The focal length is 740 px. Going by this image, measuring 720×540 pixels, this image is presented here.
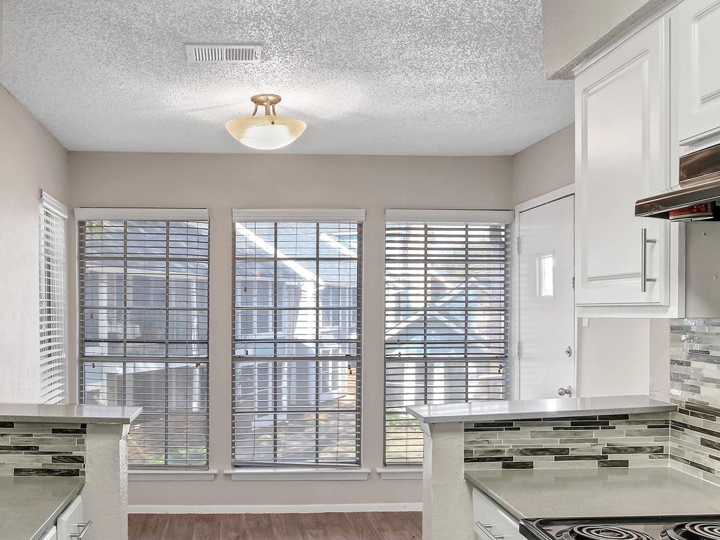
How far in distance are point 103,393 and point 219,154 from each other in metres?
1.79

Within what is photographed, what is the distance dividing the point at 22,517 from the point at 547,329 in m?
3.61

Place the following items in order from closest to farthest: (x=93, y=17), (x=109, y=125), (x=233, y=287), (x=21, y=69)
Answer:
(x=93, y=17)
(x=21, y=69)
(x=109, y=125)
(x=233, y=287)

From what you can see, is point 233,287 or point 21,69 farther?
point 233,287

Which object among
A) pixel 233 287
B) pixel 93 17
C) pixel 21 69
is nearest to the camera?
pixel 93 17

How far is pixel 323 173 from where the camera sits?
5042 millimetres

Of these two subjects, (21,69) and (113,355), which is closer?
(21,69)

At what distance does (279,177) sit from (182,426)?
1.81m

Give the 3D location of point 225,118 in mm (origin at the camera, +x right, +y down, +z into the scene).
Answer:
(-746, -828, 4030)

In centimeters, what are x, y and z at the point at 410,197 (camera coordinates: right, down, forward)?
(33, -49, 515)

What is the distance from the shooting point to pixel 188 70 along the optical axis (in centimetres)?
324

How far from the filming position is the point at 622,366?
3.90 meters

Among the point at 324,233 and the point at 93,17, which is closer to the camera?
the point at 93,17

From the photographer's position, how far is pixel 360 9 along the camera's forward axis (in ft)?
8.78

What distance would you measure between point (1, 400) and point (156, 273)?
173cm

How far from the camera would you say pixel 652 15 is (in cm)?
194

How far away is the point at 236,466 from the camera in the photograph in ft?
15.9

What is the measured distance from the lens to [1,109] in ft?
11.0

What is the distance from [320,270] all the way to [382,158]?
34.5 inches

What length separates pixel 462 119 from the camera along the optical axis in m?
4.24

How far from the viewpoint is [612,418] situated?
242 cm

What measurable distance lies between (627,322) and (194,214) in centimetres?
272

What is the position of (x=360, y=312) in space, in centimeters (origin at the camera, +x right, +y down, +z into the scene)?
(-1, 30, 505)
